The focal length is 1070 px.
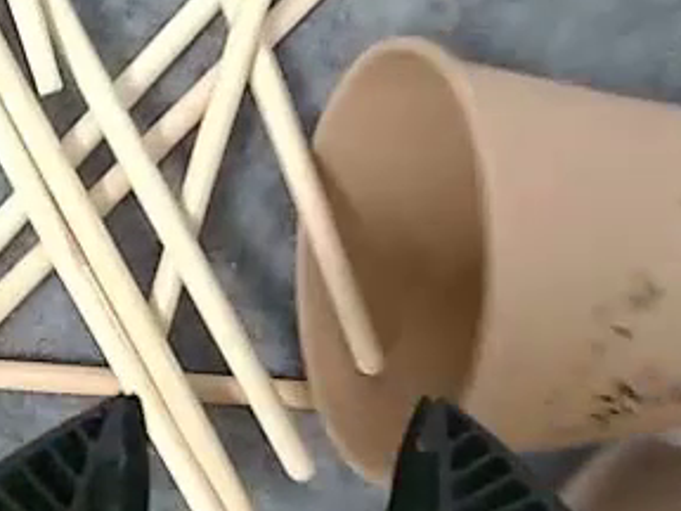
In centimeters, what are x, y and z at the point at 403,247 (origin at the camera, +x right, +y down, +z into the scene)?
(1.2, -0.2, 21.9)

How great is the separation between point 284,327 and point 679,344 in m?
0.077

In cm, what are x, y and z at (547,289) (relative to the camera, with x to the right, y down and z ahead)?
(3.0, 0.5, 16.3)

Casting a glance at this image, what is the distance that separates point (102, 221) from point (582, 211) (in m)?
0.091

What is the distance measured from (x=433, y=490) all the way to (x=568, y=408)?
0.057 meters

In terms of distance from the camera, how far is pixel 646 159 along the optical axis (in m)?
0.177

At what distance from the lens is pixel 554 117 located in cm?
17.4

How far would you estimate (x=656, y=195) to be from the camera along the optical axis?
17.4 centimetres

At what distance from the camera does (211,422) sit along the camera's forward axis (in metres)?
0.213

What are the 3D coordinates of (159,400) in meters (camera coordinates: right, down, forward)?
(-0.034, 0.027, 0.200)

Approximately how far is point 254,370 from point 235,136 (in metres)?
0.047

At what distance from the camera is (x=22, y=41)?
18.9 cm

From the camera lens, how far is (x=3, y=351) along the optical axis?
203 millimetres

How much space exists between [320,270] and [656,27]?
0.091 metres

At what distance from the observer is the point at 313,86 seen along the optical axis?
0.716ft

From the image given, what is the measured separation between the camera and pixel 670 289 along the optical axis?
172 millimetres

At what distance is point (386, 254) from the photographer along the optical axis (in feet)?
0.715
